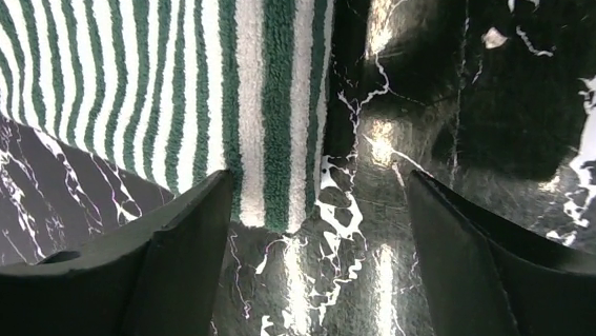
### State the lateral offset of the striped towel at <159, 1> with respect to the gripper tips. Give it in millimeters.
left: 64

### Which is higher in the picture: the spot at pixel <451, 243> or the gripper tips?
the gripper tips

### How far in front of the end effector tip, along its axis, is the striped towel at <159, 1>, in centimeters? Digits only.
6

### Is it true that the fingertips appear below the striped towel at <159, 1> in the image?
yes

